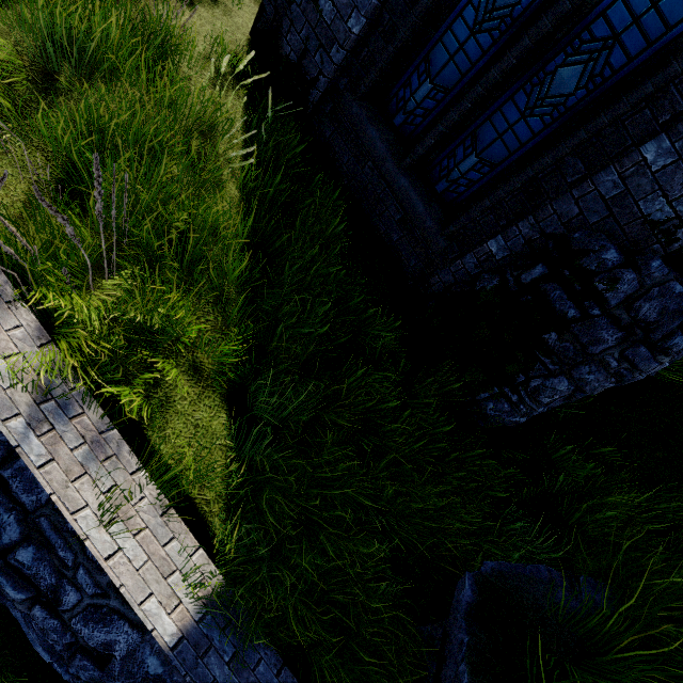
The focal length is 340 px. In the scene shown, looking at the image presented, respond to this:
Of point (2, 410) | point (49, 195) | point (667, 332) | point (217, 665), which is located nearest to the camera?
point (2, 410)

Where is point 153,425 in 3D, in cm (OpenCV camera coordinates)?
(-147, 65, 266)

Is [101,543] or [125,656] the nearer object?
[101,543]

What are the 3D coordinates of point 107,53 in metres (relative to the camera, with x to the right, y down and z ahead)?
(-2.30, -2.83, 3.36)

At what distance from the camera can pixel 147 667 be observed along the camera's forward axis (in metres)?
2.95

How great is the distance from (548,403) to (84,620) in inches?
203

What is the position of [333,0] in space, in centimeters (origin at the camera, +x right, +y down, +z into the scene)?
(-9, -391, 391)

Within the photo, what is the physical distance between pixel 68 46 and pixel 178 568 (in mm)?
4710

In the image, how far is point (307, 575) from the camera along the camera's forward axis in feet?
8.59

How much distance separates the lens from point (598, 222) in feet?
11.1

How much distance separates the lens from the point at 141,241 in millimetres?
2930

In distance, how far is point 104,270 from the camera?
2.91m

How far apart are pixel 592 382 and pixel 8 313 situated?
17.4ft

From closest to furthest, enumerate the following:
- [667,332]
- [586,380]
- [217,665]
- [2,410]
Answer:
[2,410] < [217,665] < [667,332] < [586,380]

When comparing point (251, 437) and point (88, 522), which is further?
point (251, 437)

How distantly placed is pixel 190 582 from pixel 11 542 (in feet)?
5.48

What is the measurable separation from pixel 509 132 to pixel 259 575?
4.88m

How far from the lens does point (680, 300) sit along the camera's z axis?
3.22m

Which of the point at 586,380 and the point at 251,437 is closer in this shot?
the point at 251,437

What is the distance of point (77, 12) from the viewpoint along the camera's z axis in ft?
10.7

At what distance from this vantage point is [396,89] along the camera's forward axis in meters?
4.23

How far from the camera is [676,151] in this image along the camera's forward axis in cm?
286

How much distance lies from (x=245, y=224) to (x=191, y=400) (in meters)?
1.83
